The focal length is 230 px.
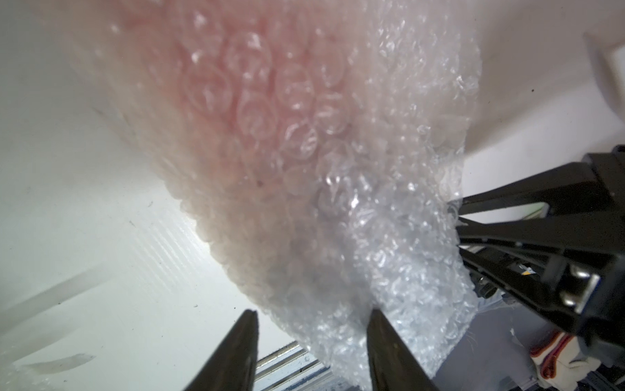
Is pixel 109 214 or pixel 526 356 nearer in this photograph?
pixel 109 214

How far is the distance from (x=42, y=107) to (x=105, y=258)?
0.292 feet

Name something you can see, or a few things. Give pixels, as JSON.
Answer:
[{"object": "vase", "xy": [234, 76]}]

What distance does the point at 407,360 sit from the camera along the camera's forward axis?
6.8 centimetres

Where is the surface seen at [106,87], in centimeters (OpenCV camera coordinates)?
(-10.6, -5.2, 11.7)

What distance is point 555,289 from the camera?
5.19 inches

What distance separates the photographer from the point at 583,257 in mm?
120

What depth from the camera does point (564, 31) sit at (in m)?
0.187

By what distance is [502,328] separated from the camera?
1.301 feet

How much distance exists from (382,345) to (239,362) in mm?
46

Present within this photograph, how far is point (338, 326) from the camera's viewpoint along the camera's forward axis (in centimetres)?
9.9

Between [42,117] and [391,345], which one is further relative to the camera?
[42,117]

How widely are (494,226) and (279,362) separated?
0.802 feet

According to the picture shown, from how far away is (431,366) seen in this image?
12.5cm

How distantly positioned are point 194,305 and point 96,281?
6.7 centimetres

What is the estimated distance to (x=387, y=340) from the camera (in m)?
0.077

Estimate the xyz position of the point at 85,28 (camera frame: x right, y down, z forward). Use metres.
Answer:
(-0.106, -0.073, 0.106)

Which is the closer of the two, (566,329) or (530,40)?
(566,329)
